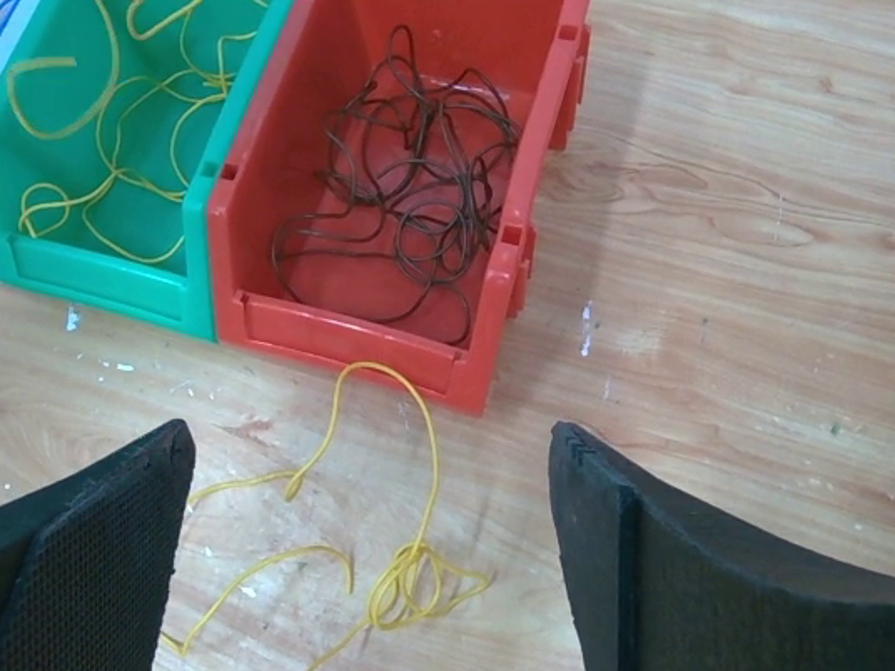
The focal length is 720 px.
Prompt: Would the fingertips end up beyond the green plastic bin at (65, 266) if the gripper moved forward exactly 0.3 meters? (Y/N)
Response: Y.

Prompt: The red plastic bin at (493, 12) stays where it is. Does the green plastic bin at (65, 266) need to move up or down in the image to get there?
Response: Up.

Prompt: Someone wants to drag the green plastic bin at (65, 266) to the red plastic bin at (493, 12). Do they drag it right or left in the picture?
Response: Right.

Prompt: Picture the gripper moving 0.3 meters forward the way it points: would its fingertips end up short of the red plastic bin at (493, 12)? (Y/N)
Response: N.

